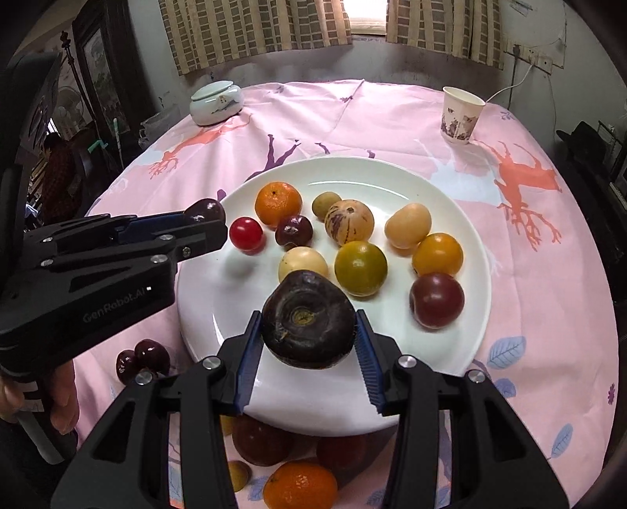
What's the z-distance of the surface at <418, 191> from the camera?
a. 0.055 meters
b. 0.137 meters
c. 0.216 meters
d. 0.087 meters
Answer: c. 0.216 meters
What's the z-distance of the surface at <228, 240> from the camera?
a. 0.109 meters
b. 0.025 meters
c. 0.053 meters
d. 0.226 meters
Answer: d. 0.226 meters
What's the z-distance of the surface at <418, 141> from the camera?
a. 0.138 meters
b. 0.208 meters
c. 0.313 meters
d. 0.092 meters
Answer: c. 0.313 meters
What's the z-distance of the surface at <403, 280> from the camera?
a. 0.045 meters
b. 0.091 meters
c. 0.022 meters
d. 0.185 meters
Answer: d. 0.185 meters
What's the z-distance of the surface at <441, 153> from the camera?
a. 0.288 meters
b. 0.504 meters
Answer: a. 0.288 meters
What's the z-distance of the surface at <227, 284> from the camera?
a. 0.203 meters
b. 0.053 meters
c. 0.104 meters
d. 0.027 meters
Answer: a. 0.203 meters
